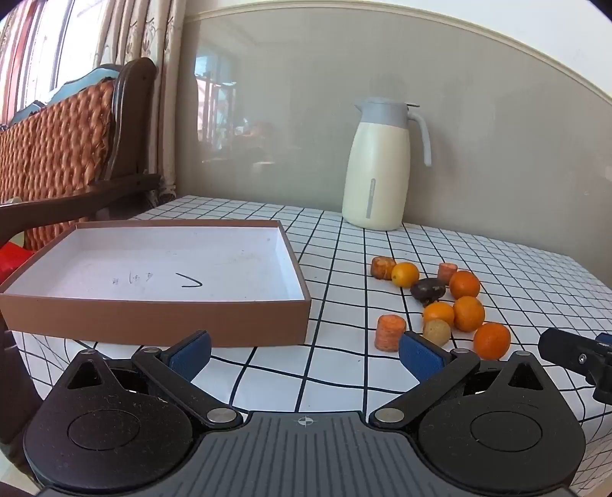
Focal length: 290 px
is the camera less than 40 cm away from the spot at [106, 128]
nope

